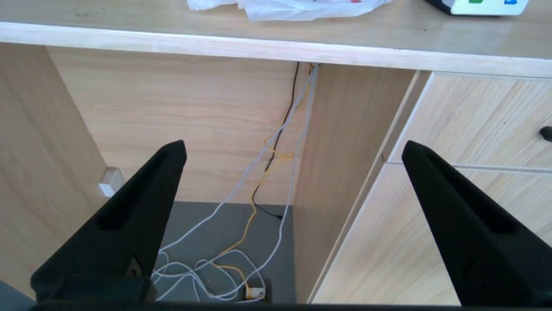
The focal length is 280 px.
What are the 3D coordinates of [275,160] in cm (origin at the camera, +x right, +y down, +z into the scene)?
(-0.4, -0.8, 106.7)

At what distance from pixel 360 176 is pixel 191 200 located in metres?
0.973

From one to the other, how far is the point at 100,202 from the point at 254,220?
1.963 ft

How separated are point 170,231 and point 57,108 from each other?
0.602 meters

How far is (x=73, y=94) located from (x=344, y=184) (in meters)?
0.875

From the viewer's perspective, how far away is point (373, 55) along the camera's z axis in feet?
0.863

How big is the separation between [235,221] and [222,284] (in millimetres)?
253

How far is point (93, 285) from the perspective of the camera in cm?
6.6

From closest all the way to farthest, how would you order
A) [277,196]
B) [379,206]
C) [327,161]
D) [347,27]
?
[347,27] < [379,206] < [327,161] < [277,196]

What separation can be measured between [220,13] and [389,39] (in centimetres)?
16.8

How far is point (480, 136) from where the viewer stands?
355 mm

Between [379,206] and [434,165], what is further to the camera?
[379,206]

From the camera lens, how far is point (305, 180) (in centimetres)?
94.3

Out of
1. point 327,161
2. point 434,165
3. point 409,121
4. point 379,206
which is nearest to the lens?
point 434,165

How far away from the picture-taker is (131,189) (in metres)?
0.095

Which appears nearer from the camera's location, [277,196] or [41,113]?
[41,113]

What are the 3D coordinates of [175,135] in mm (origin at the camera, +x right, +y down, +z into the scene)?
(-359, -97, 1007)

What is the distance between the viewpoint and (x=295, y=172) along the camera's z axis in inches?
43.81

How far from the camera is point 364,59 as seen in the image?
0.266m

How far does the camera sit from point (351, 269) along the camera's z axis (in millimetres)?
626

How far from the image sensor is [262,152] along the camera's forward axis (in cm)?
105.2

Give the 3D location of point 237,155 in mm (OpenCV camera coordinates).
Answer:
(-146, -25, 1070)

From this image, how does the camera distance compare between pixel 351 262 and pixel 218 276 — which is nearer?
pixel 351 262
